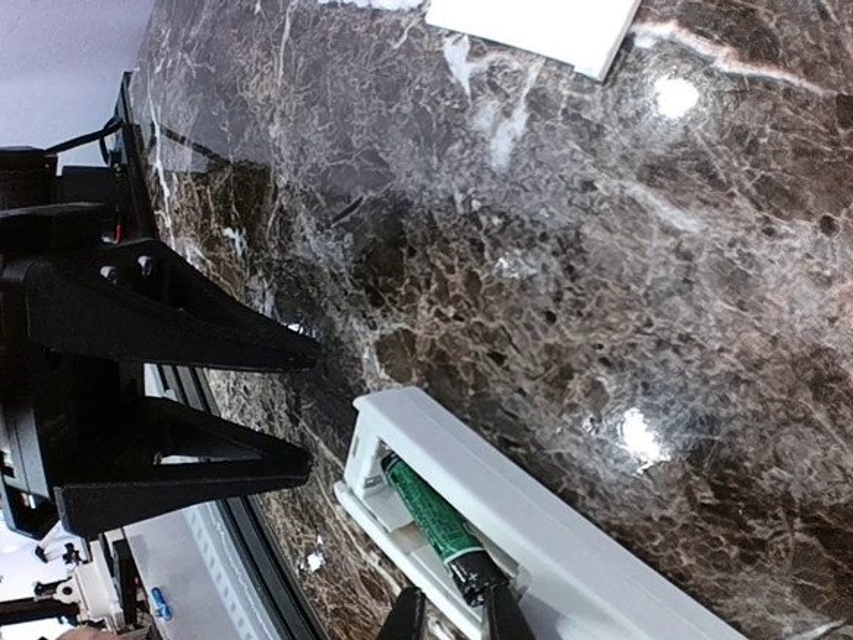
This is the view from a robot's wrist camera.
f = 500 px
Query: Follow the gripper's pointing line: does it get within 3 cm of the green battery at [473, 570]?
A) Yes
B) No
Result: A)
